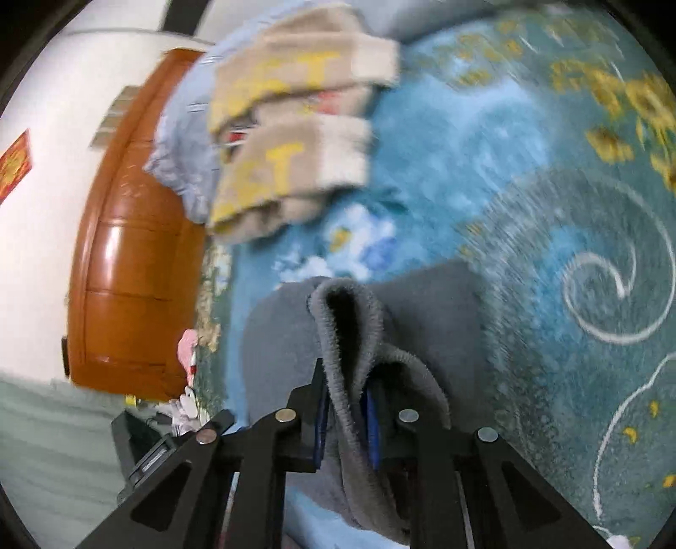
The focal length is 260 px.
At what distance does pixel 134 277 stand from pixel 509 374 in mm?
1059

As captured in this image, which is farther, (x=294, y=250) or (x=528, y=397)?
(x=294, y=250)

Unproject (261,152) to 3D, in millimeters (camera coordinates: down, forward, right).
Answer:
(-168, 261, -95)

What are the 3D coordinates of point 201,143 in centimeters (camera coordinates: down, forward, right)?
(-46.7, 61.0, -43.2)

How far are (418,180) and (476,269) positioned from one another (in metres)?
0.087

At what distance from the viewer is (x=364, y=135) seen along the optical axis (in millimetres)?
217

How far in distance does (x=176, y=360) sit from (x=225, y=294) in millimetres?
537

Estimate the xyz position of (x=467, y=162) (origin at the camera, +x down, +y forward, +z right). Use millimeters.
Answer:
(-94, 150, 88)

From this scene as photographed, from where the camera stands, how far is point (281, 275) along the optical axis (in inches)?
13.98

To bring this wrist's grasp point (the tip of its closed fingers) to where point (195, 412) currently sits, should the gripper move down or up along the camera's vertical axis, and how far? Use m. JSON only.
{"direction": "down", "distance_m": 0.364}

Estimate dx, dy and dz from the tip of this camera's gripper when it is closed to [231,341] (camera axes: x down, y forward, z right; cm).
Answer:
(5.3, 35.5, -22.4)

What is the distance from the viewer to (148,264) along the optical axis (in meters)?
0.764

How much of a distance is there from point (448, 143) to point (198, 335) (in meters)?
0.895

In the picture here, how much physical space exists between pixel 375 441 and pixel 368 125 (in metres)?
0.258

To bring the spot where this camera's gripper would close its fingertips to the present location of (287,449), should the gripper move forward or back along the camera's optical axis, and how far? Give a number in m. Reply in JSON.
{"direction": "back", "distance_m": 0.061}

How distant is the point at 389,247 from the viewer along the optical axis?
0.662 ft

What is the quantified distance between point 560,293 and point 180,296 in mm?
1060

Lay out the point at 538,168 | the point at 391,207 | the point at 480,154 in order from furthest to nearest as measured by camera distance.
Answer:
the point at 391,207
the point at 480,154
the point at 538,168

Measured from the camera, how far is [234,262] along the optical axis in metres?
0.538

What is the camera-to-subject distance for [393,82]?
20.9cm

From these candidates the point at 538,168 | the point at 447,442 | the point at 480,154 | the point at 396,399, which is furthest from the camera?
the point at 480,154

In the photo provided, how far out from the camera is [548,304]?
0.346 feet

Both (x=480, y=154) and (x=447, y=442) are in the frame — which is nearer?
(x=447, y=442)

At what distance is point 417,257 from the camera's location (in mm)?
179

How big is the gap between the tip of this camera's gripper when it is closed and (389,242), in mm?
114

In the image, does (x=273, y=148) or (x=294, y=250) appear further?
(x=294, y=250)

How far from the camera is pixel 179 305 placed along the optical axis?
0.862 meters
